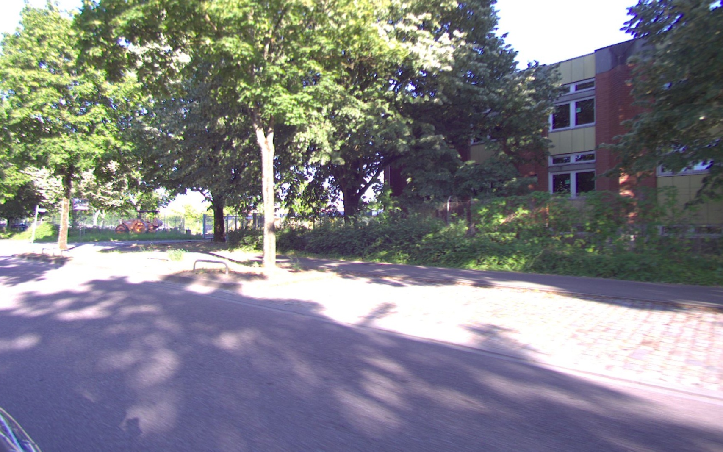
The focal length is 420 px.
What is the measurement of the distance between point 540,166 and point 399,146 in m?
10.8

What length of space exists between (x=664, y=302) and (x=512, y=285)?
2.69 meters

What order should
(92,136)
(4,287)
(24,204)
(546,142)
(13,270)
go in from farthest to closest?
(24,204), (92,136), (546,142), (13,270), (4,287)

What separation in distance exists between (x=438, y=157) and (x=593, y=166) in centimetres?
902

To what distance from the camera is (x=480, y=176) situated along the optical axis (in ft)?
55.9

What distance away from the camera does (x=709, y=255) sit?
10970mm

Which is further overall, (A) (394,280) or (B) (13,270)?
(B) (13,270)

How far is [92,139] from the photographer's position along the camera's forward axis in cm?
1929

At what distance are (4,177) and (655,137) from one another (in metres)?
44.6

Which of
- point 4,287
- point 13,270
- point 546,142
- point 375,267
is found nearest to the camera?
point 4,287

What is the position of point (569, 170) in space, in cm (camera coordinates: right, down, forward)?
(1090, -284, 2267)

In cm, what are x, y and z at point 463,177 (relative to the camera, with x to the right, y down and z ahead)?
(442, -204, 1852)

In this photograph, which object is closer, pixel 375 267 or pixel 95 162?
pixel 375 267

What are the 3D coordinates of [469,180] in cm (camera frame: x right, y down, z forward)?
(459, -191, 1827)

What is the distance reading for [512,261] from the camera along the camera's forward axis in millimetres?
12189

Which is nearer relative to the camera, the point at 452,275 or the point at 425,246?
the point at 452,275

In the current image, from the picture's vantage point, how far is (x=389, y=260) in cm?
1499

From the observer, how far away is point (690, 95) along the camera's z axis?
13225 mm

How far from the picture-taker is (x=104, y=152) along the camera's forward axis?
19162mm

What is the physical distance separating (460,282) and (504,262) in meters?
2.86

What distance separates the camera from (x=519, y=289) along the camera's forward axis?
939 cm

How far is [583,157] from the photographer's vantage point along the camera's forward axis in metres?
24.3

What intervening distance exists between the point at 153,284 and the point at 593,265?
11.4 m
